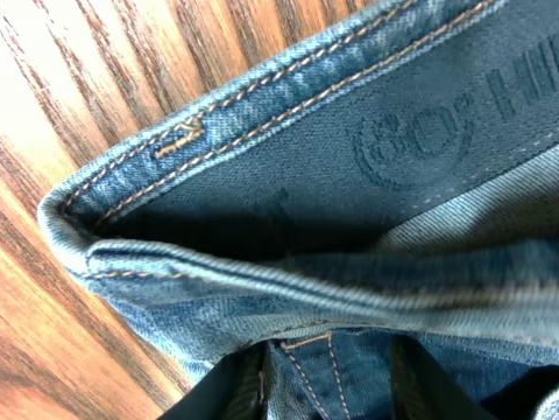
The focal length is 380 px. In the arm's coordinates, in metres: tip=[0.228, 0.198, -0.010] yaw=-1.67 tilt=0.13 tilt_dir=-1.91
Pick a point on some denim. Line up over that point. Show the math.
Denim: at (431, 184)
Where the gripper would land: (329, 345)
Error right in the image: about 0.021 m
Error up in the image: about 0.042 m
Image right, in the arm's axes = (cos(yaw), sin(yaw)) = (cos(-1.67), sin(-1.67)) = (-0.099, -0.995)
Image up, in the arm's axes = (-sin(yaw), cos(yaw)) = (0.995, -0.099)
Move = error right * image right + error up * image up = 0.021 * (-0.099, -0.995) + 0.042 * (0.995, -0.099) = (0.040, -0.025) m
Target = tip + move = (0.228, 0.198) + (0.040, -0.025) = (0.268, 0.173) m
Length of the move = sqrt(0.040^2 + (-0.025)^2) = 0.047 m
Lined up before the move (within 0.02 m)? 0.047 >= 0.02, so no
